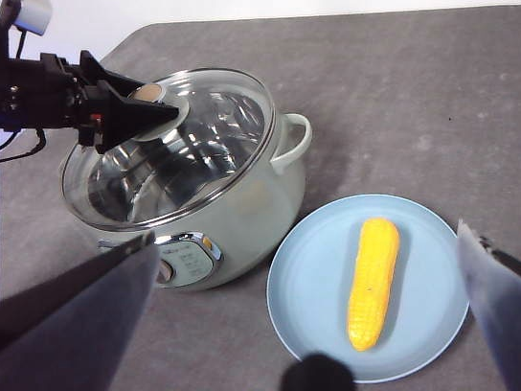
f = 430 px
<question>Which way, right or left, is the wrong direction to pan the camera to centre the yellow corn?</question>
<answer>left</answer>
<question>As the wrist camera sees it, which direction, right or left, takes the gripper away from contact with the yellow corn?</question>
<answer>left</answer>
